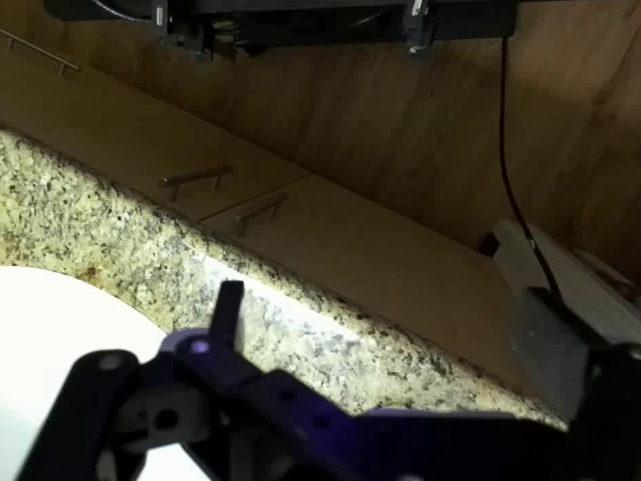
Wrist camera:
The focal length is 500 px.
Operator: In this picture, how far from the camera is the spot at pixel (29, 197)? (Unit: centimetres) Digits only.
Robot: 45.2
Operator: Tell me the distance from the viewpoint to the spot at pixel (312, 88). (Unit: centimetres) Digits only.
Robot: 108.1
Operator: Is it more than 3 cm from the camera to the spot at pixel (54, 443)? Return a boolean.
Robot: True
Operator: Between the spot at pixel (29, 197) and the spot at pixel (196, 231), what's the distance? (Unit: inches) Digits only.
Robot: 6.6
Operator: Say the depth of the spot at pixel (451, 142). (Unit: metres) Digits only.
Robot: 1.051
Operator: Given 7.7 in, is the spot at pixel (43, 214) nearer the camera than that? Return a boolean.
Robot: False
